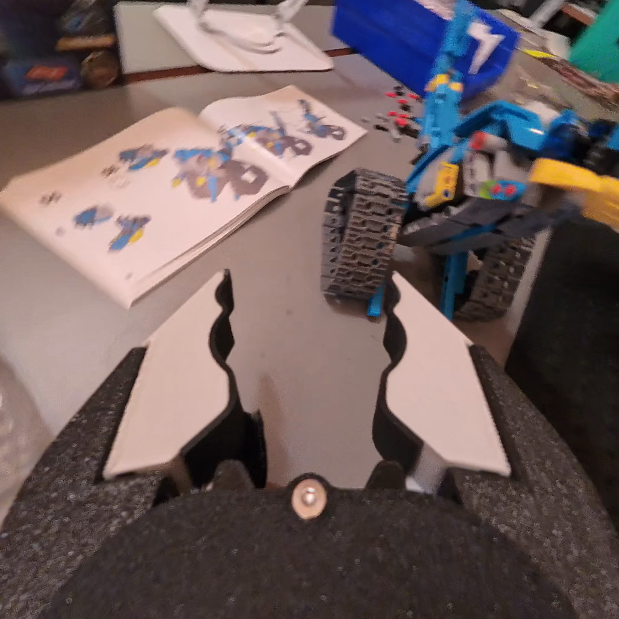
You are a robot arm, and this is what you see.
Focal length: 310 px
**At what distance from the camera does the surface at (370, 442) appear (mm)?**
About 203 mm.

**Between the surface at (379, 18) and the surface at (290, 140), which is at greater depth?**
The farther one is the surface at (379, 18).

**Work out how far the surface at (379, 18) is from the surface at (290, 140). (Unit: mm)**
My estimate is 366 mm.

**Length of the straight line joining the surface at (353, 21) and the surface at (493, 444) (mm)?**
Around 702 mm.

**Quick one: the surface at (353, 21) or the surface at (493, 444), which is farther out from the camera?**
the surface at (353, 21)

